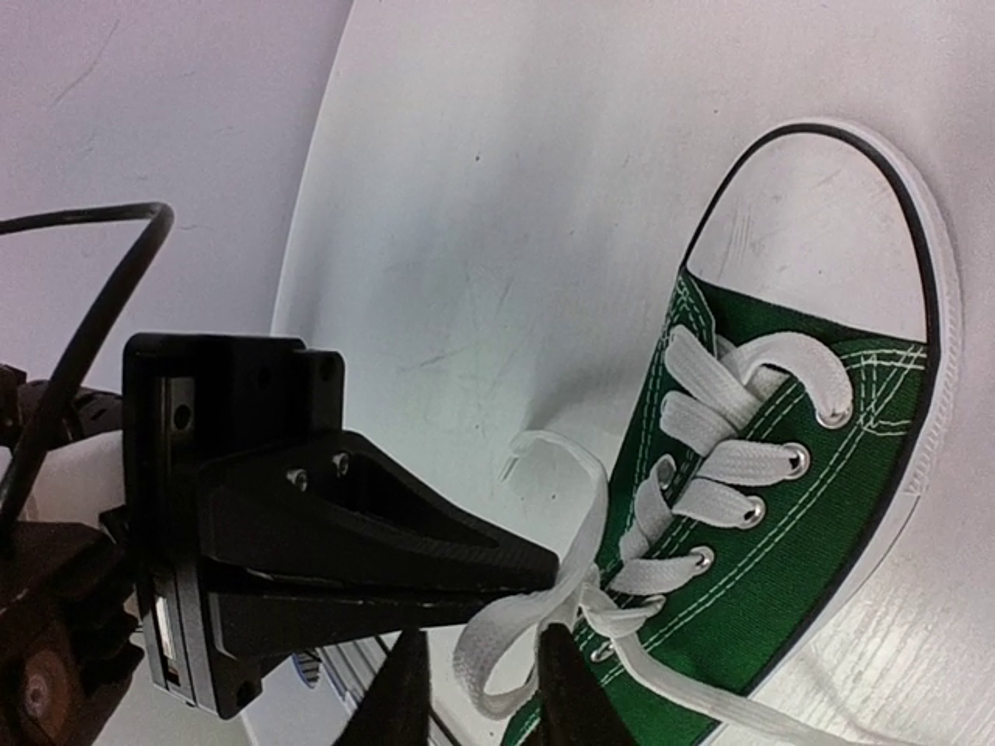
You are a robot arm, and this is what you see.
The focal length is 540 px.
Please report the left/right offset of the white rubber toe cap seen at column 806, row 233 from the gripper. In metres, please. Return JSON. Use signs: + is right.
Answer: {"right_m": 0.076}
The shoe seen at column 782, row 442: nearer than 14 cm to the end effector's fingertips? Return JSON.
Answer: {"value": true}
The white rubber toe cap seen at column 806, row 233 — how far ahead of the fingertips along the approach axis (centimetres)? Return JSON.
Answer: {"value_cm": 5.4}
